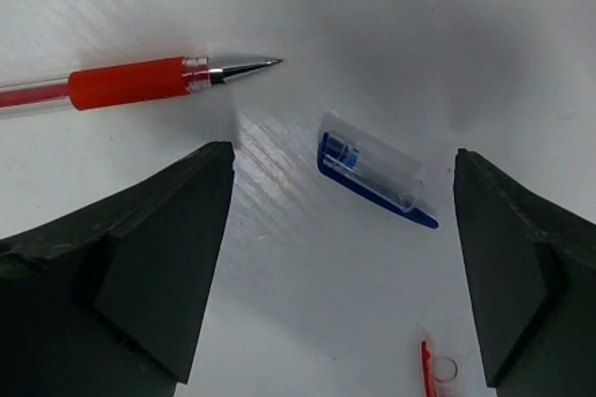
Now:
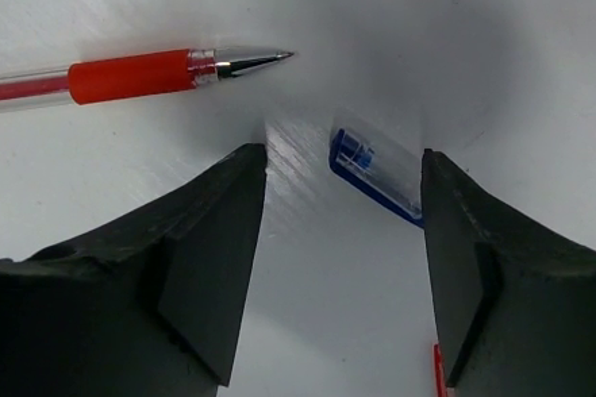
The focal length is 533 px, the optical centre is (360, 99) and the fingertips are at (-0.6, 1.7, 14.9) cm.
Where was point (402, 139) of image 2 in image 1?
[389, 139]
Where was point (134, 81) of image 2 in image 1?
[131, 88]
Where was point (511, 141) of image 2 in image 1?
[493, 141]
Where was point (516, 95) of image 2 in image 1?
[497, 98]
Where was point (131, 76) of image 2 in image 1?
[128, 83]
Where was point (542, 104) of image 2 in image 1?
[521, 107]
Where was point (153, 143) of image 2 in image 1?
[148, 148]
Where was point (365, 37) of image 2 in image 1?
[352, 44]
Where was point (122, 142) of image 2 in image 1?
[119, 147]
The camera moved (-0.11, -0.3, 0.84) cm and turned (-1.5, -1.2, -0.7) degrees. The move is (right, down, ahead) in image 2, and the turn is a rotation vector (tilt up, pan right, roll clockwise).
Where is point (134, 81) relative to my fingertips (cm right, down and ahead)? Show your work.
In image 1: (131, 88)
Lens distortion: small
Without the rotation = (131, 88) rotated by (1.5, 1.2, 0.7) degrees = (144, 71)
Disparity in x = 144 - 134 = 10 px
Pixels from centre = 144 - 360 = -216 px
Depth = (focal length * move right - pixels from centre * move ahead) / disparity = (533 * (-0.11) - (-216) * 0.84) / 10 = (-58.63 - (-181.44)) / 10 = 122.81 / 10 = 12.3 cm
Right of the camera = (x - centre x) * depth / focal length = (134 - 360) * 12.3 / 533 = -5.2 cm
Down from the camera = (y - centre y) * depth / focal length = (81 - 99) * 12.3 / 533 = -0.4 cm
Offset = (right, down, depth) - fingertips = (-5.2, -0.4, 12.3) - (-0.6, 1.7, 14.9) = (-4.6, -2.1, -2.6) cm
Would closing now pinch that exact spot? no
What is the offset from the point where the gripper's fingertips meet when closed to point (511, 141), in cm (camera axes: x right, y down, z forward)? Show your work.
In image 1: (493, 141)
Lens distortion: small
Without the rotation = (493, 141) rotated by (1.5, 1.2, 0.7) degrees = (504, 129)
Disparity in y = 129 - 141 = -12 px
Pixels from centre = 129 - 99 = 30 px
Depth = (focal length * move down - pixels from centre * move ahead) / disparity = (533 * (-0.3) - 30 * 0.84) / (-12) = (-159.9 - 25.2) / (-12) = -185.1 / (-12) = 15.4 cm
Right of the camera = (x - centre x) * depth / focal length = (511 - 360) * 15.4 / 533 = 4.4 cm
Down from the camera = (y - centre y) * depth / focal length = (141 - 99) * 15.4 / 533 = 1.2 cm
Offset = (right, down, depth) - fingertips = (4.4, 1.2, 15.4) - (-0.6, 1.7, 14.9) = (5.0, -0.5, 0.5) cm
Would closing now pinch that exact spot? maybe
